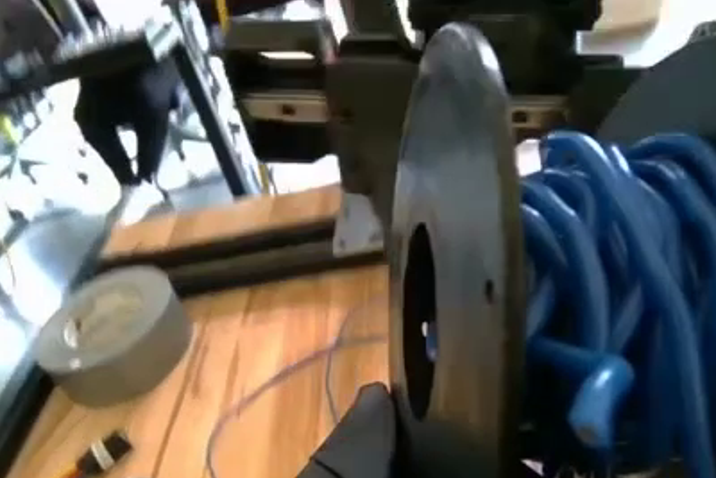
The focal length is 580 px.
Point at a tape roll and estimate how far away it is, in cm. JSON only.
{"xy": [113, 341], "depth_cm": 50.5}
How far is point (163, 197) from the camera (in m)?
2.714
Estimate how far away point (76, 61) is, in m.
1.735
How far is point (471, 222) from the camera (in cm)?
6.7
